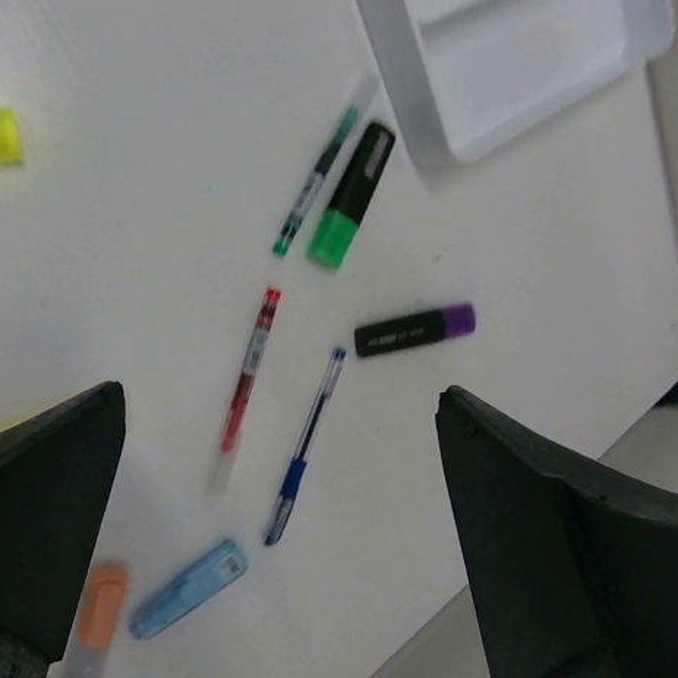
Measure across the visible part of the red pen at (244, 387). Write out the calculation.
Actual size: about 14.2 cm
Opposite edges: (216, 491), (272, 288)
Apparent size = sqrt((272 - 216)^2 + (491 - 288)^2) = 211 px
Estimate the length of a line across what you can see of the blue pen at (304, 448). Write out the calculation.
Actual size: about 14.9 cm
Opposite edges: (270, 545), (340, 347)
Apparent size = sqrt((340 - 270)^2 + (545 - 347)^2) = 210 px
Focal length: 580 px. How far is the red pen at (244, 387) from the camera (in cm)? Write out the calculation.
Distance from the camera = focal length * actual size / apparent size = 580 * 14.2 / 211 = 39.0 cm
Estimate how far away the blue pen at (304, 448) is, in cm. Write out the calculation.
Distance from the camera = focal length * actual size / apparent size = 580 * 14.9 / 210 = 41.2 cm
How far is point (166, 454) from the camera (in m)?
0.37
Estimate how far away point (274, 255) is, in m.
0.38
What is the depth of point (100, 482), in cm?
13.2
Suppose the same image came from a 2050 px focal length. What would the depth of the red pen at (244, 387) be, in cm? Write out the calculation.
Distance from the camera = focal length * actual size / apparent size = 2050 * 14.2 / 211 = 138.0 cm
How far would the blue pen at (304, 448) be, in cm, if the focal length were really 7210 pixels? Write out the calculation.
Distance from the camera = focal length * actual size / apparent size = 7210 * 14.9 / 210 = 511.6 cm
